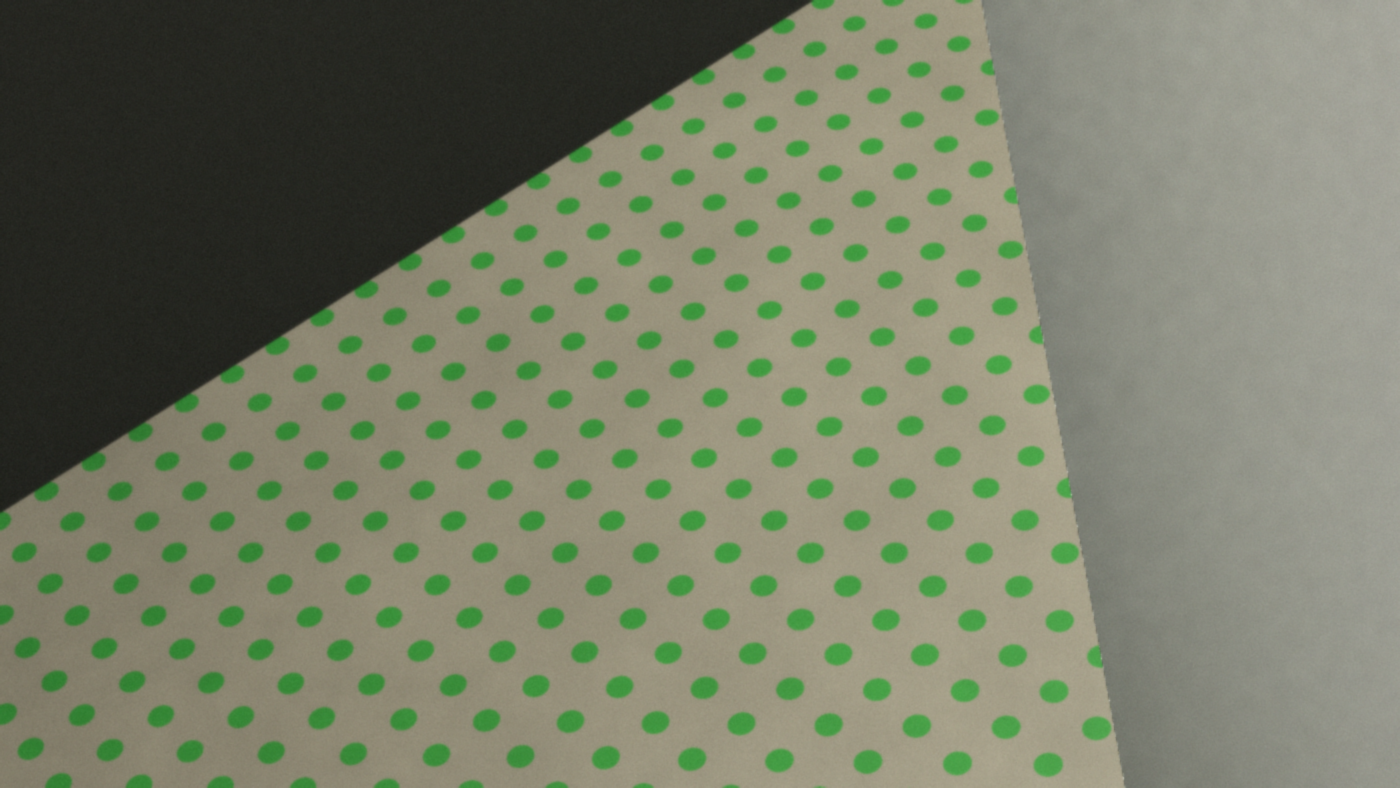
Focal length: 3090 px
farthest of point (x=1346, y=32) and point (x=1220, y=766)	Point (x=1220, y=766).
point (x=1292, y=201) camera depth	28 cm.
deeper object, point (x=506, y=291) vs point (x=1019, y=182)	Point (x=506, y=291).
point (x=1238, y=376) distance to camera	29 cm.
Distance (point (x=1087, y=656), point (x=1292, y=201))	66 cm.
Euclidean point (x=506, y=291)–point (x=1019, y=182)	78 cm.
lens-to-point (x=1087, y=656) distance	93 cm.
